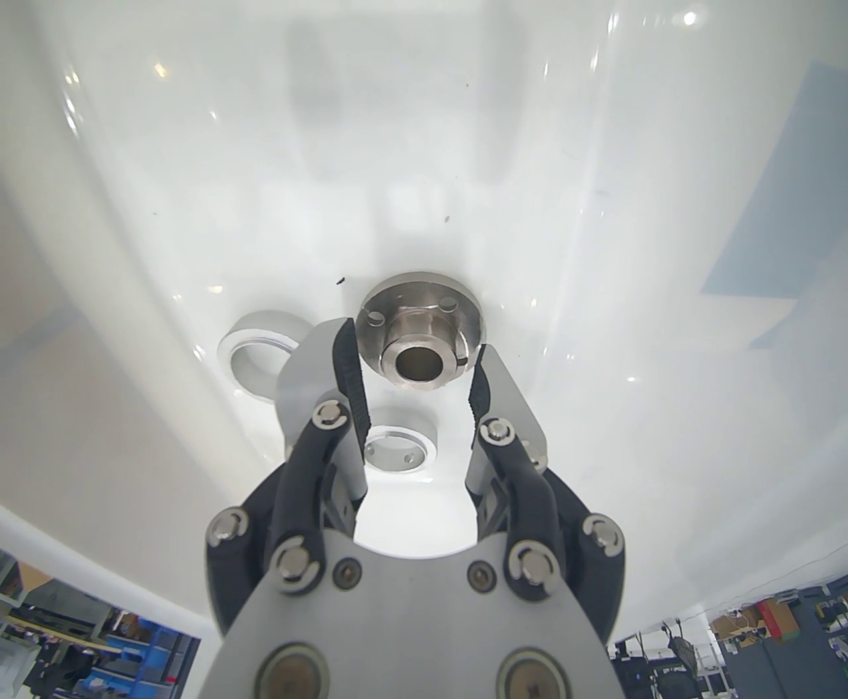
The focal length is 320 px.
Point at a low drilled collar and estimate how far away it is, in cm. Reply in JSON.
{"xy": [397, 445], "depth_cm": 18.8}
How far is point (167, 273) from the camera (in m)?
0.13
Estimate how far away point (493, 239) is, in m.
0.12
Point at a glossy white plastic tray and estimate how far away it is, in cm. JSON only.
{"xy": [464, 131], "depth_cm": 9.6}
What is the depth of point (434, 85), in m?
0.09
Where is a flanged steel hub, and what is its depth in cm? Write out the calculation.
Location: (425, 323)
Edges: (408, 273), (432, 389)
Apparent size = sqrt((432 - 408)**2 + (389 - 273)**2) = 118 px
True size ~ 4.7 cm
Distance = focal length * true size / apparent size = 320 * 4.7 / 118 = 12.7 cm
